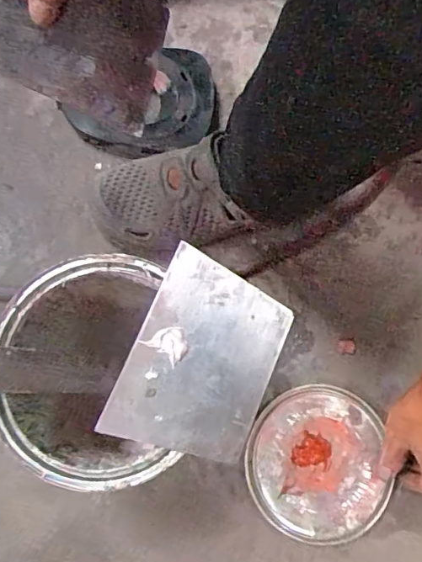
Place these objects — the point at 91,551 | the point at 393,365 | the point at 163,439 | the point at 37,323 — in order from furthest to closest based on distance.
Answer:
the point at 393,365 > the point at 91,551 > the point at 37,323 > the point at 163,439

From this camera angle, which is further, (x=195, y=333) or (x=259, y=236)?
(x=259, y=236)

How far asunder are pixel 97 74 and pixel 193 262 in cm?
16.0

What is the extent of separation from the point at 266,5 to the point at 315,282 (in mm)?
365

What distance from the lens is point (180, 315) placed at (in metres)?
0.374

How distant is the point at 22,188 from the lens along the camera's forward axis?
0.614m

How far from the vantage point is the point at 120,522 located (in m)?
0.522

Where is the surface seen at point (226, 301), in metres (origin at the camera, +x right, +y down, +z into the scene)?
(0.011, 0.015, 0.377)

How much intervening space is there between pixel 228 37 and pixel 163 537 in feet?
1.932

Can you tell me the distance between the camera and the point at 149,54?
382mm

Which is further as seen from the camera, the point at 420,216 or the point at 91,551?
the point at 420,216

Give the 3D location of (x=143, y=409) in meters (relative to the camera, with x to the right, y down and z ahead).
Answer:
(-0.047, 0.090, 0.361)

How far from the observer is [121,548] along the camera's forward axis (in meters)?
0.523

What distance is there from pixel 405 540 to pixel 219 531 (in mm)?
196

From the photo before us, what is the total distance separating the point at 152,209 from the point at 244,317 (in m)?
0.230

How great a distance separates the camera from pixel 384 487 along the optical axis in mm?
539

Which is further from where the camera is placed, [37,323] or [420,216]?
[420,216]

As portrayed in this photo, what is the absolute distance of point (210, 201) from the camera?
0.546m

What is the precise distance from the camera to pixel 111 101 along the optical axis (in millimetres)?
389

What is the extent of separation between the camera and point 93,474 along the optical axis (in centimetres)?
35.4

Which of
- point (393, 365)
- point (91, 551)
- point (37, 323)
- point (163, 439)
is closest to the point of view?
point (163, 439)

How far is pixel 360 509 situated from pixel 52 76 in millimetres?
501

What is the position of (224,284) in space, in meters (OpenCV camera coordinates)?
(0.010, 0.002, 0.380)
